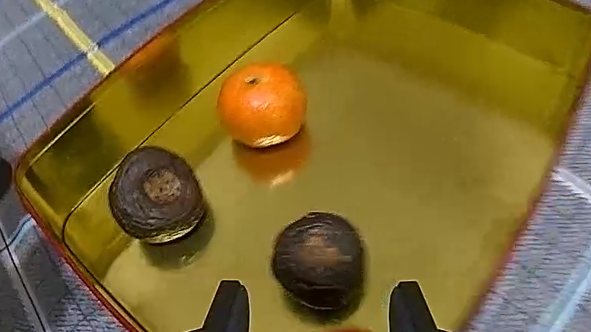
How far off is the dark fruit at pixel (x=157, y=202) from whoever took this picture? 7.1 inches
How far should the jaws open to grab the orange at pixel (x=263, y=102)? 1.6 inches
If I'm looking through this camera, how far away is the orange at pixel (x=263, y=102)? 7.9 inches
